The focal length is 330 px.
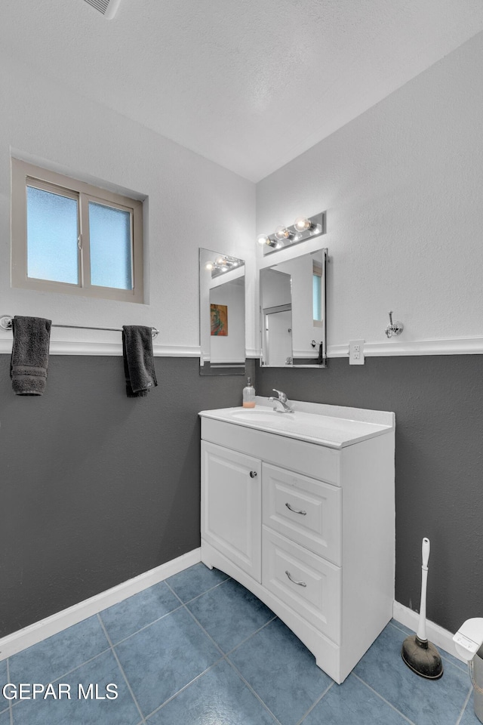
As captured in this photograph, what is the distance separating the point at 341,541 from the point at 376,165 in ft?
5.53

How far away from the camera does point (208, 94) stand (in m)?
1.56

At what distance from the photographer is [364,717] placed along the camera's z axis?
3.54 ft

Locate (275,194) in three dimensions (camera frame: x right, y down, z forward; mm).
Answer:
(224, -1095, 2152)

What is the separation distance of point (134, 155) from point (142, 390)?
1.22 m

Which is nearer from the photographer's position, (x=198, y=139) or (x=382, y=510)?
(x=382, y=510)

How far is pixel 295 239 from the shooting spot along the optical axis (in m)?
2.02

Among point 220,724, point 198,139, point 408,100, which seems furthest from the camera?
point 198,139

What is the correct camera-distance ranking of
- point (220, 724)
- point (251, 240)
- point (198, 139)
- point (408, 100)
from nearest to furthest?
point (220, 724)
point (408, 100)
point (198, 139)
point (251, 240)

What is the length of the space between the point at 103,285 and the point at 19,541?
1222 millimetres

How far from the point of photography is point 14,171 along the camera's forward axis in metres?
1.46

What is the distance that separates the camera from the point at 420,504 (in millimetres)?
1451

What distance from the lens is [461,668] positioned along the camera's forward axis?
1259mm

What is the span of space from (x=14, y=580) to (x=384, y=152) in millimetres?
2509

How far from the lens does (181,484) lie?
6.18ft

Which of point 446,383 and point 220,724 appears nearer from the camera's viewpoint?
point 220,724

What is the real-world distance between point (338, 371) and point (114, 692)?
1607 millimetres

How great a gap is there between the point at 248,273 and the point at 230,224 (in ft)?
1.10

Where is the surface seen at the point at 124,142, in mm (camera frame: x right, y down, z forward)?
(-596, -1124, 1686)

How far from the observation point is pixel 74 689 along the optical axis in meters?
1.18

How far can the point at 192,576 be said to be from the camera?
1814mm

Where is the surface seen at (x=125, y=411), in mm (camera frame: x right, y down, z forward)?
(-588, 247, 1676)

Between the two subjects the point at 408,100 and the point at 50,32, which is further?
the point at 408,100
